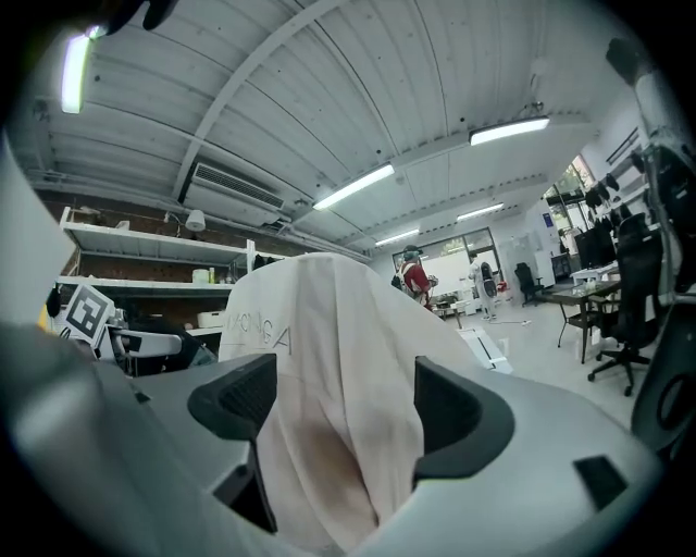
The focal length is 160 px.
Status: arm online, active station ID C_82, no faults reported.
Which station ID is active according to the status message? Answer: The active station ID is C_82.
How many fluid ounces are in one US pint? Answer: One US pint contains 16 US fluid ounces.
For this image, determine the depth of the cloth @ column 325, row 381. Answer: 0.14 m
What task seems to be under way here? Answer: Handling a piece of fabric
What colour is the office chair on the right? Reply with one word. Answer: Black
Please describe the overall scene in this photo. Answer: A gripper with two dark jaws is in front of a pale piece of fabric in a workshop-like room. There are shelves on the left, desks and office chairs on the right, and a couple of figures in the background. Long strip lights hang from a white ceiling.
